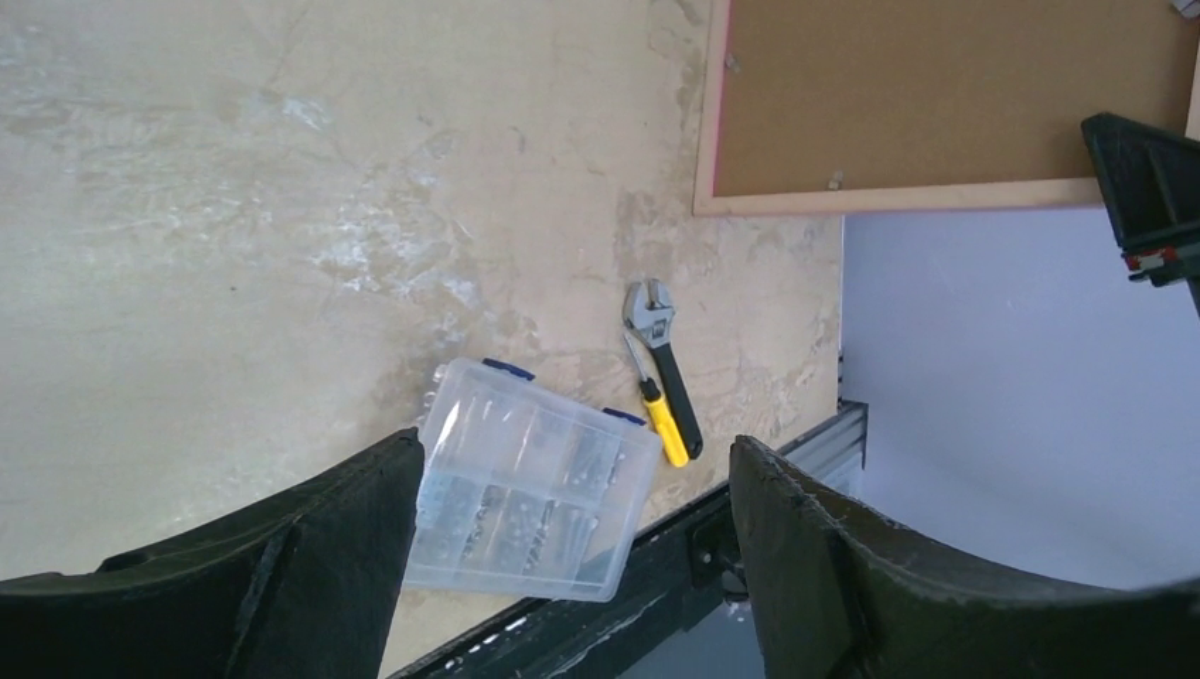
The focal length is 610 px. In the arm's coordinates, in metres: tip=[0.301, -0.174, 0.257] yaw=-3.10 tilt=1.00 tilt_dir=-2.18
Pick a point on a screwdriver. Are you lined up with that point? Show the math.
Screwdriver: pixel (655, 403)
Spot straight below the gripper: (280, 354)
Gap right in the picture ≈ 0.290 m
Gap up in the picture ≈ -0.064 m
Picture right, in the arm's axes = (cos(yaw), sin(yaw)) = (cos(-3.10), sin(-3.10)) = (-0.999, -0.042)
Picture up, in the arm's axes = (-sin(yaw), cos(yaw)) = (0.042, -0.999)
Move = gap right × picture right + gap up × picture up = 0.290 × (-0.999, -0.042) + (-0.064) × (0.042, -0.999) = (-0.292, 0.052) m
Goal = tip + move = (0.301, -0.174) + (-0.292, 0.052) = (0.009, -0.122) m
Distance to move = √((-0.292)² + 0.052²) = 0.297 m
Lined up (within 0.02 m)? 0.297 ≥ 0.02, so no
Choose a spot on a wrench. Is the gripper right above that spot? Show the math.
Wrench: pixel (647, 300)
Spot straight below the gripper: (280, 354)
Gap right in the picture ≈ 0.283 m
Gap up in the picture ≈ 0.024 m
Picture right, in the arm's axes = (cos(yaw), sin(yaw)) = (cos(-3.10), sin(-3.10)) = (-0.999, -0.042)
Picture up, in the arm's axes = (-sin(yaw), cos(yaw)) = (0.042, -0.999)
Move = gap right × picture right + gap up × picture up = 0.283 × (-0.999, -0.042) + 0.024 × (0.042, -0.999) = (-0.282, -0.036) m
Goal = tip + move = (0.301, -0.174) + (-0.282, -0.036) = (0.019, -0.210) m
Distance to move = √((-0.282)² + (-0.036)²) = 0.284 m
Lined up (within 0.02 m)? 0.284 ≥ 0.02, so no
